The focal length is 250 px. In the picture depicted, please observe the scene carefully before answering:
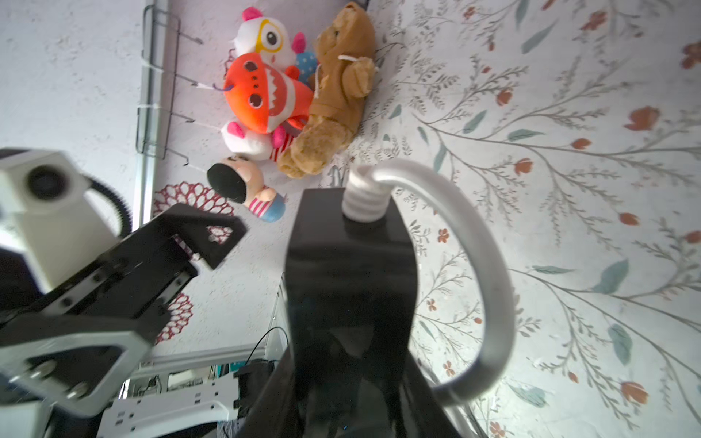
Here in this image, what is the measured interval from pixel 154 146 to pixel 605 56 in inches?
26.45

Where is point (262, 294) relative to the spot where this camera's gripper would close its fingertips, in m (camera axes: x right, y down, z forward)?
(-0.281, 0.196, 0.713)

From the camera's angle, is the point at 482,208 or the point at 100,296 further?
the point at 482,208

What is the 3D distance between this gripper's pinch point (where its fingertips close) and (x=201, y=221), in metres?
0.181

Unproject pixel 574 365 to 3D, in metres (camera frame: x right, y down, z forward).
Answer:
(0.171, 0.106, 0.184)

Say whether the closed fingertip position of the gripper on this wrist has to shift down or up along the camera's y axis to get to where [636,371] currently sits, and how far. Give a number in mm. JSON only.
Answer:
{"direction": "down", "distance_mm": 45}

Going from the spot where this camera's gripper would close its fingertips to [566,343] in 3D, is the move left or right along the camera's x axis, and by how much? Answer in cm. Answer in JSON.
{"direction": "right", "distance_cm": 16.9}

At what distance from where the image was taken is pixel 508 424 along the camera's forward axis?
8.50 inches

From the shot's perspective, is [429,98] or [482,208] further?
[429,98]

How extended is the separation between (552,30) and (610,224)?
0.558 ft

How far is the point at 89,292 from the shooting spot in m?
0.158

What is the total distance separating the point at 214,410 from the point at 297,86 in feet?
1.821

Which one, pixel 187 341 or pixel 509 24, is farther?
pixel 187 341

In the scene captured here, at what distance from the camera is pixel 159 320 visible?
0.576 ft

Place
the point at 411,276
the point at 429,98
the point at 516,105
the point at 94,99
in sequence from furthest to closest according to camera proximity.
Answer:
the point at 94,99 → the point at 429,98 → the point at 516,105 → the point at 411,276

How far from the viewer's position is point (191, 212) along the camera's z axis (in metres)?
0.216

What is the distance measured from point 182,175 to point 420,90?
0.545m

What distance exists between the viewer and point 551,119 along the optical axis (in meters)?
0.215

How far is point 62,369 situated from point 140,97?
51.8cm

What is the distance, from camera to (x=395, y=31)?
427 millimetres

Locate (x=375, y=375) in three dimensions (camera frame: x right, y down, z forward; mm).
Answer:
(8, 42, 69)

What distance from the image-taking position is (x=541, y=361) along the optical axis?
0.201 m

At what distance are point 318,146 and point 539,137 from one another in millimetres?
276

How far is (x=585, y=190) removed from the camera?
0.191 meters

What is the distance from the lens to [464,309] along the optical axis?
26.3 cm

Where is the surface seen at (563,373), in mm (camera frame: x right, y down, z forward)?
(167, 115, 189)

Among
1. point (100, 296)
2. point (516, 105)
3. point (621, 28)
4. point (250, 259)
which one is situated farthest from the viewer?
point (250, 259)
